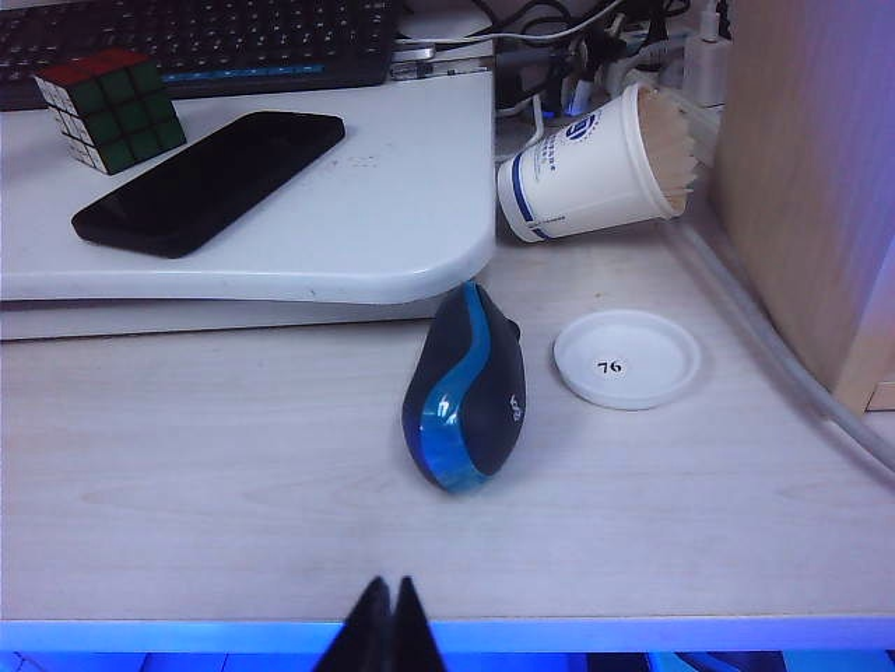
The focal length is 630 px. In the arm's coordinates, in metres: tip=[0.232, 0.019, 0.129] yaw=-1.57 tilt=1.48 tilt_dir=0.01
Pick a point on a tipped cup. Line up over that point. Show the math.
Tipped cup: at (595, 168)
Going straight down, the gripper lands: below the image
Error right in the image ≈ 0.071 m
Error up in the image ≈ 0.271 m
Image right, in the arm's axes = (cos(yaw), sin(yaw)) = (cos(-1.57), sin(-1.57)) = (0.001, -1.000)
Image up, in the arm's axes = (-sin(yaw), cos(yaw)) = (1.000, 0.001)
Move = error right * image right + error up * image up = 0.071 * (0.001, -1.000) + 0.271 * (1.000, 0.001) = (0.271, -0.071) m
New position = tip + move = (0.232, 0.019) + (0.271, -0.071) = (0.503, -0.052) m
Length of the move = sqrt(0.271^2 + (-0.071)^2) = 0.280 m
Lined up before the move (within 0.02 m)? 0.280 >= 0.02, so no
